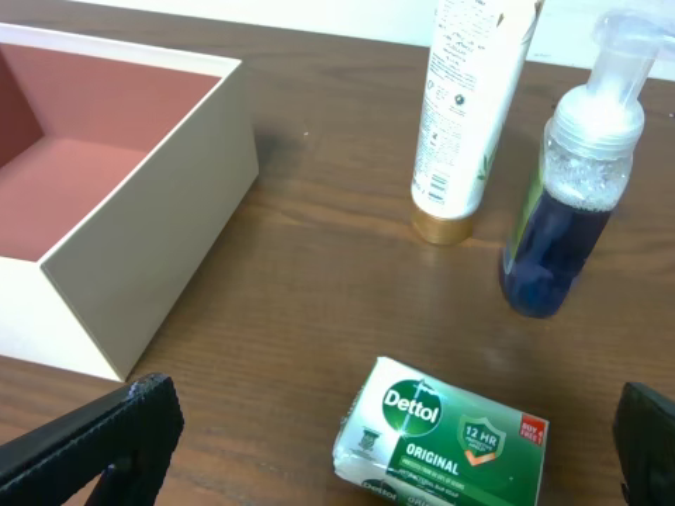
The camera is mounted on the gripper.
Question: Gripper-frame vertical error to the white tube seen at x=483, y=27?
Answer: Move the gripper 3.1 inches up.

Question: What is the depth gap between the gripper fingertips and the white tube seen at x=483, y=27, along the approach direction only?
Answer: The white tube seen at x=483, y=27: 6.9 inches.

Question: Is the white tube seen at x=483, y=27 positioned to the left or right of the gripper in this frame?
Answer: Right for the white tube seen at x=483, y=27.

